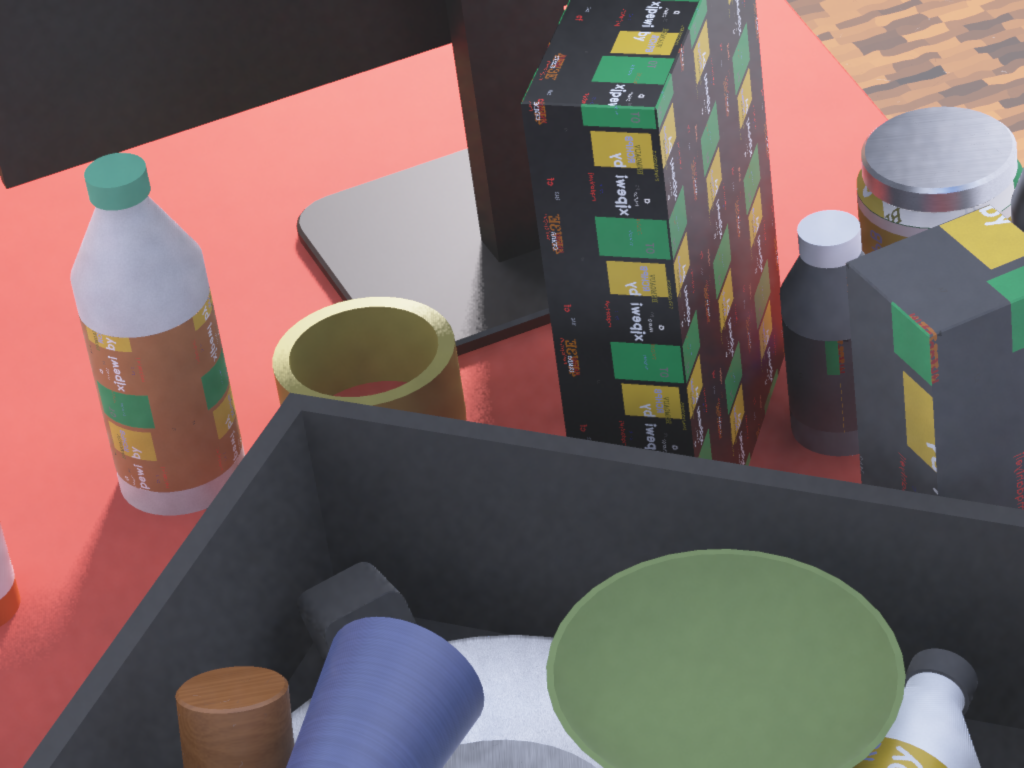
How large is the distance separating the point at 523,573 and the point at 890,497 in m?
0.194

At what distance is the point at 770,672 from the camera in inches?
55.94

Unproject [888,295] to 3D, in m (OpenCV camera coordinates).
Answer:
(0.160, -0.038, 1.442)

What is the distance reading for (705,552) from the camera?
1446 millimetres

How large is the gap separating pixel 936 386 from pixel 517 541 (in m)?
0.224

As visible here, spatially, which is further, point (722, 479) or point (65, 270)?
point (65, 270)

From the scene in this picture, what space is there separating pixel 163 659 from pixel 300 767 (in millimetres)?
124

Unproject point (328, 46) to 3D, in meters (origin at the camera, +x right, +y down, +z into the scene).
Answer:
(-0.094, -0.173, 1.739)

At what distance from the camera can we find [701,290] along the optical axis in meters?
1.548

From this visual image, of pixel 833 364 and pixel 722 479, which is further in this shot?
pixel 833 364

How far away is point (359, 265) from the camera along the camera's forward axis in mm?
1836

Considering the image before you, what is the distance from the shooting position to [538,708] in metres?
1.533

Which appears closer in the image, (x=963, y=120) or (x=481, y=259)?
(x=963, y=120)

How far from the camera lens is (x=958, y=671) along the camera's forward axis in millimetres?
1432

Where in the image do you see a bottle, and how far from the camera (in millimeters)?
(153, 346), 1634 millimeters

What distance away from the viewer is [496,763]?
4.973ft

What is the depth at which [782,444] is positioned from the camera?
1.685m

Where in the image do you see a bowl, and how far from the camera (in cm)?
(725, 666), 142.4 cm

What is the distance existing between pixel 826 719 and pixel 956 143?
1.331 feet
